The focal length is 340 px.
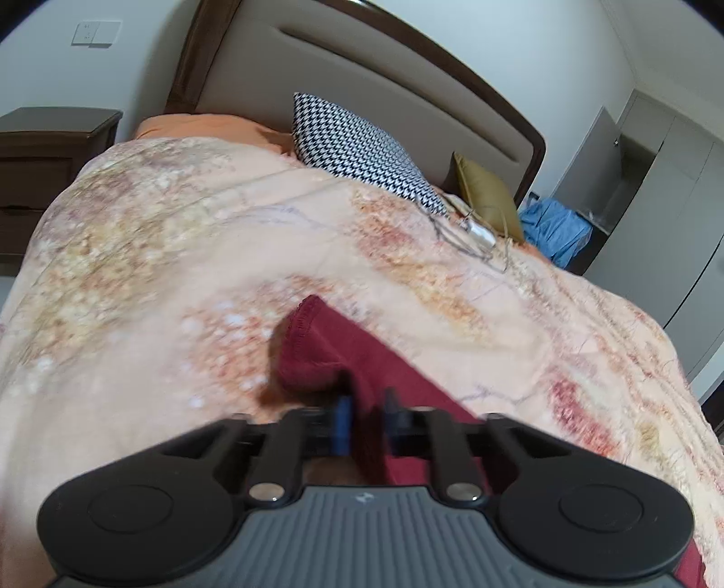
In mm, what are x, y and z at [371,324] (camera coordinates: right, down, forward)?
(4, 7, 235)

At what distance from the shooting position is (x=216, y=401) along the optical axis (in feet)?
0.443

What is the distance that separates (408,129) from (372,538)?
4.358 feet

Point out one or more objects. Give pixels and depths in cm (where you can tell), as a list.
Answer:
- dark nightstand (50, 158)
- padded headboard (406, 85): 102.6 cm
- olive cushion (489, 200): 130.5 cm
- houndstooth pillow (363, 154): 69.5 cm

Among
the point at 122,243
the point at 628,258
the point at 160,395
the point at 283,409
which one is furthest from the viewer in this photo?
the point at 628,258

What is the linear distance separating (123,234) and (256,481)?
8.14 inches

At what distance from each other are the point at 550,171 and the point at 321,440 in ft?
8.568

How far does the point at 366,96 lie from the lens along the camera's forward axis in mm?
984

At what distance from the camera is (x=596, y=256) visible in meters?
2.290

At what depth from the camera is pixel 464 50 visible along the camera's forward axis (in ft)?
3.868

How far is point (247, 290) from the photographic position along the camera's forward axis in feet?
0.656

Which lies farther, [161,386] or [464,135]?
[464,135]

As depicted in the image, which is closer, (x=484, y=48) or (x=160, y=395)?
(x=160, y=395)

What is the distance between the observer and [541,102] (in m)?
1.569

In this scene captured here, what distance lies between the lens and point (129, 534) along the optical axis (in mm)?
38

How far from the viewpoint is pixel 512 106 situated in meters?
1.307

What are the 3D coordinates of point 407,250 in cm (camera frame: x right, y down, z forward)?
(4.8, -7.1, 37.5)

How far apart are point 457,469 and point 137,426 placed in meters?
0.123
